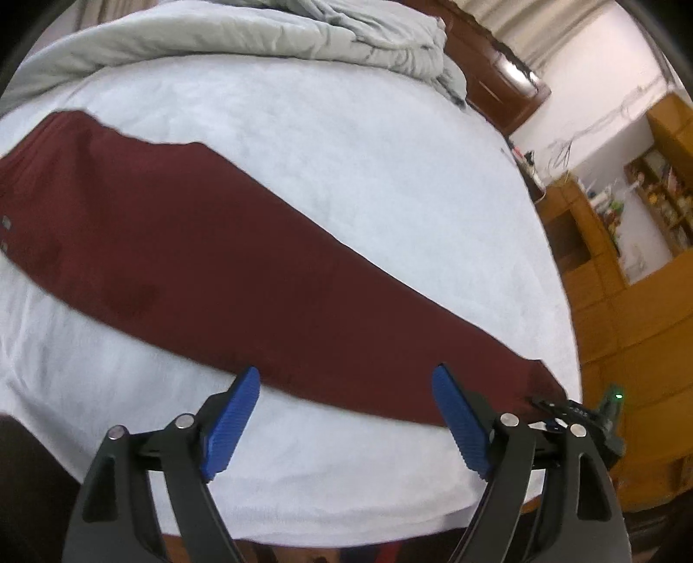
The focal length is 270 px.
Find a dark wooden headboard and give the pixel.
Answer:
[489,73]

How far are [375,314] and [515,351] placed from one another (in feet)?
0.975

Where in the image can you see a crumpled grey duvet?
(302, 34)

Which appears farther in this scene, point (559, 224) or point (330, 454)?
point (559, 224)

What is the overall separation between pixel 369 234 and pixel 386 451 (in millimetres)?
253

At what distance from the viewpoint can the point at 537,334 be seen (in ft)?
1.491

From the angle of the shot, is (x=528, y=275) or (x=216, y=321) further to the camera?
(x=528, y=275)

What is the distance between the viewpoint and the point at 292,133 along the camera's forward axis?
0.354 m

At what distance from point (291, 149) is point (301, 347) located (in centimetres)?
27.9

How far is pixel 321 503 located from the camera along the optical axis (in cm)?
17.0

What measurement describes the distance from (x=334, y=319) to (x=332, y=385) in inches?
2.36

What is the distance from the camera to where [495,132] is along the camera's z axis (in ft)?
4.163

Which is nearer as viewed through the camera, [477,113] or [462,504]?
[462,504]

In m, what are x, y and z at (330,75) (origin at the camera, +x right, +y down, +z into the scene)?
(-0.038, -0.587, 0.537)

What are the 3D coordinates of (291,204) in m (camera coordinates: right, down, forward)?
(-0.060, -0.101, 0.288)

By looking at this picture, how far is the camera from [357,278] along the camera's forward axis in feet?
0.901

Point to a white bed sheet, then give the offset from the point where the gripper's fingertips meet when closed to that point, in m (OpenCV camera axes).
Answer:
(338, 143), offset (-0.010, -0.290, 0.272)

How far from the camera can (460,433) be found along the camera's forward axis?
78mm

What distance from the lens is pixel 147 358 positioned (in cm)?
15.2

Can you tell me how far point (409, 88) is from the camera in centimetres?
77.0
